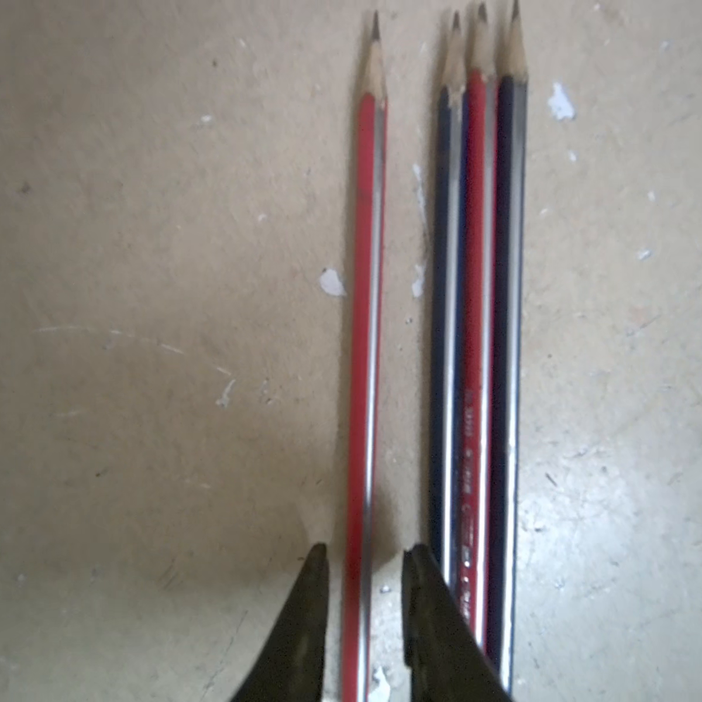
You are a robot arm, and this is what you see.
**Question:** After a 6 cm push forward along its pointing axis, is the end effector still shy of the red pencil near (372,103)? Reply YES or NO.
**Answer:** NO

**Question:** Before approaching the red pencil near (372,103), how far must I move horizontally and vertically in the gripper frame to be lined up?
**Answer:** 0.1 cm right and 9.4 cm up

